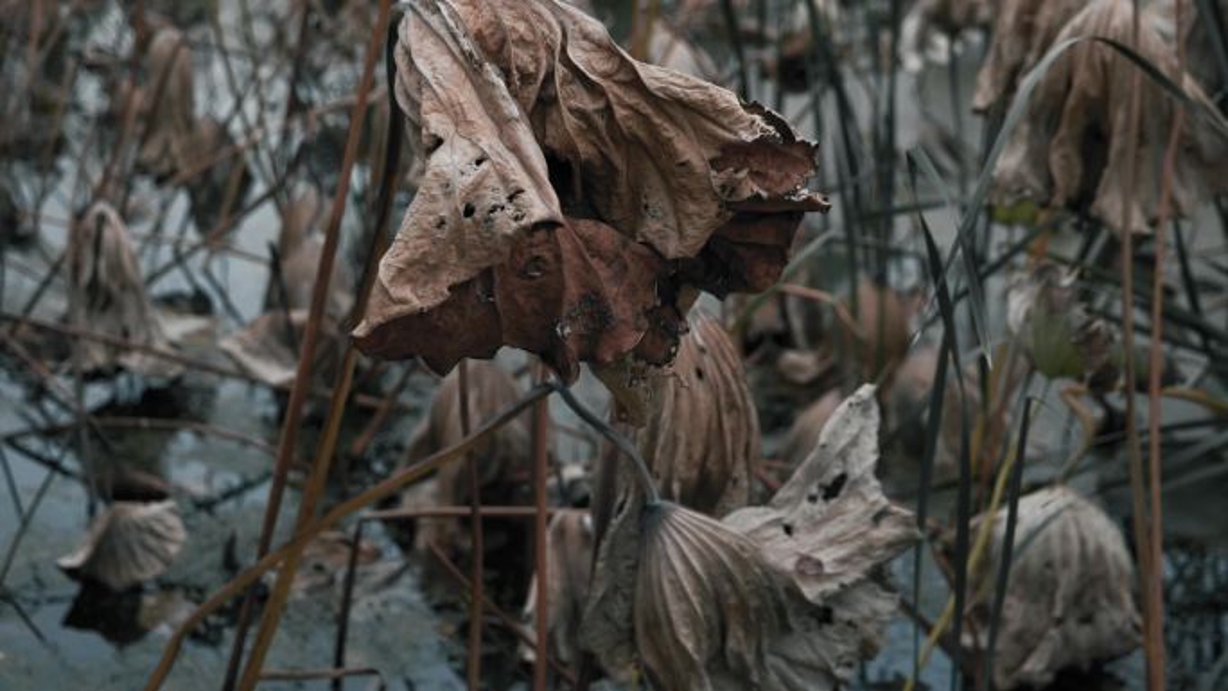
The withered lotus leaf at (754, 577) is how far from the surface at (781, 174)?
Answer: 1.4 feet
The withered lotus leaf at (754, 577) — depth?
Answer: 7.0 feet
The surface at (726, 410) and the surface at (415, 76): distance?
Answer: 2.0 feet
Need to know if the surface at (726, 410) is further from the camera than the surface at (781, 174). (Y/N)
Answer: Y
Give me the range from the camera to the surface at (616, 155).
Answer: 6.1 feet
